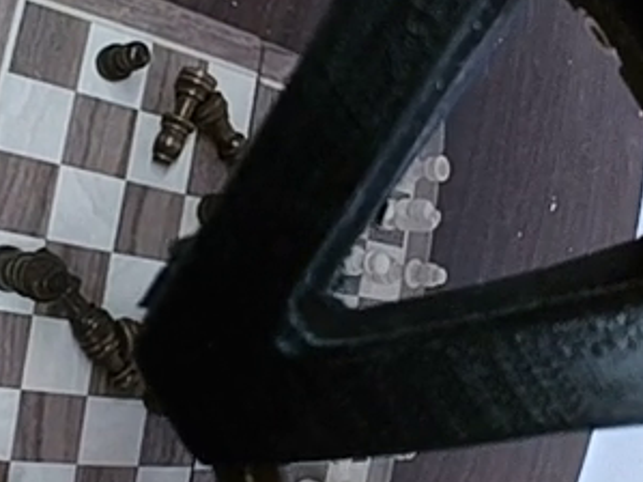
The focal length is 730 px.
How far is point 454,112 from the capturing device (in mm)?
481

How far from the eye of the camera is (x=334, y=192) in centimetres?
5.8

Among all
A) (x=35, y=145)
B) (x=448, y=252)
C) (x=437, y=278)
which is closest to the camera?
(x=35, y=145)

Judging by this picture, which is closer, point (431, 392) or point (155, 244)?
point (431, 392)

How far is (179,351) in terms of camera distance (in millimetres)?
64

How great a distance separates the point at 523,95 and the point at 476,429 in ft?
1.706

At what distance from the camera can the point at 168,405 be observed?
0.215 ft

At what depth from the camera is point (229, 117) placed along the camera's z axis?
328mm

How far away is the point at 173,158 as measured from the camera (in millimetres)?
301

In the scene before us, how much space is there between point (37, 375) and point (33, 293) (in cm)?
3.7

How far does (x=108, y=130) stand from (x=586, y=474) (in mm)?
579

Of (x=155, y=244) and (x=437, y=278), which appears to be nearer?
(x=155, y=244)

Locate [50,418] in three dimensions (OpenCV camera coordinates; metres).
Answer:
(-0.108, 0.074, 0.277)

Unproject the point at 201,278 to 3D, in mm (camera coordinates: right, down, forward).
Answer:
(-10, 3, 63)

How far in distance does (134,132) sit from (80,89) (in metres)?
0.030

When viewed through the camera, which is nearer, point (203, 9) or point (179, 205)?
point (179, 205)

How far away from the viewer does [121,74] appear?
28.2 centimetres

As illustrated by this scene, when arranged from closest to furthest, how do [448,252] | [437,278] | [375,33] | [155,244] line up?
[375,33] → [155,244] → [437,278] → [448,252]

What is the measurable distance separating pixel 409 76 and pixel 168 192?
0.265m

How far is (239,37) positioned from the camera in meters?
0.330

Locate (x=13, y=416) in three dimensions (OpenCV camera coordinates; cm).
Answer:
(-12.0, 7.1, 26.6)

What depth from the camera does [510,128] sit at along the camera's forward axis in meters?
0.528

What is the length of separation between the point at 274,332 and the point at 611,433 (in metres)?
0.691
